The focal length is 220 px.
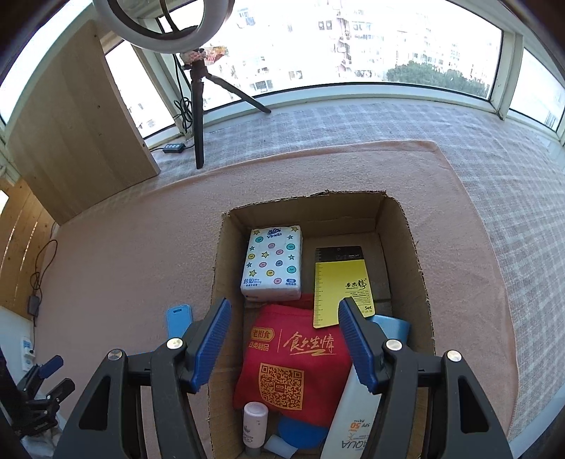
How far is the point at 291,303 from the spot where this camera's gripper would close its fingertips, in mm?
73

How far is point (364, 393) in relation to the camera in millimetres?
126

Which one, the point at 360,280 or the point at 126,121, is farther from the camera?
the point at 126,121

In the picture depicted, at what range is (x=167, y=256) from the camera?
280 mm

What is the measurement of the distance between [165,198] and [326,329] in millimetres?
336

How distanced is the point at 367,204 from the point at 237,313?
0.545 ft

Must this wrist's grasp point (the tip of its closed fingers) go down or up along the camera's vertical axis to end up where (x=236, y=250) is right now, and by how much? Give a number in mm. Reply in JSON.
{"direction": "up", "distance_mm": 30}

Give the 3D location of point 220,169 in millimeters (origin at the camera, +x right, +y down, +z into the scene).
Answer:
(-104, -125, 337)

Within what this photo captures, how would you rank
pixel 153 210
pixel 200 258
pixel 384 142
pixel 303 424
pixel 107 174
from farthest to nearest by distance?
pixel 107 174 → pixel 153 210 → pixel 384 142 → pixel 200 258 → pixel 303 424

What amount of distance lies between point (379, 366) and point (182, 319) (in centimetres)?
23.0

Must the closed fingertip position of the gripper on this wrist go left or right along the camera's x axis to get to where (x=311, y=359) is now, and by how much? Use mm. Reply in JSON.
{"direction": "right", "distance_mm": 20}

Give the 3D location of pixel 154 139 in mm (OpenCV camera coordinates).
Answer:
(-333, -272, 442)

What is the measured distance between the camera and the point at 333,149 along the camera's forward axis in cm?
30.9

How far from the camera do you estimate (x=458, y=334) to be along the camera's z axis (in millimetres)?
163

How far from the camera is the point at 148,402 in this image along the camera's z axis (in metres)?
0.19

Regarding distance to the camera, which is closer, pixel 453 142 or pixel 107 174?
pixel 453 142

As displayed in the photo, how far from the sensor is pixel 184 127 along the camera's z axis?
15.32 inches

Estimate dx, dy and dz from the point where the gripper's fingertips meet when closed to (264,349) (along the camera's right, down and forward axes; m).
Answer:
(-0.017, 0.049, 0.034)

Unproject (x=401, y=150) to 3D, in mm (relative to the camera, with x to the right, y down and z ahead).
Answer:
(188, -151, 288)

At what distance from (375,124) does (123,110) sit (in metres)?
0.47

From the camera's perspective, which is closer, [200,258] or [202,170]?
[200,258]

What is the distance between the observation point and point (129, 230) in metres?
0.33

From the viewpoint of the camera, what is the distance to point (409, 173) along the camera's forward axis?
266 mm

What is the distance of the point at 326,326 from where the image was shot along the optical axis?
6.22 inches

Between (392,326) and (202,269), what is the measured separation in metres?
0.22

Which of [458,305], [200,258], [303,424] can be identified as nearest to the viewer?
[303,424]

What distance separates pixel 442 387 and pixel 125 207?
0.52 meters
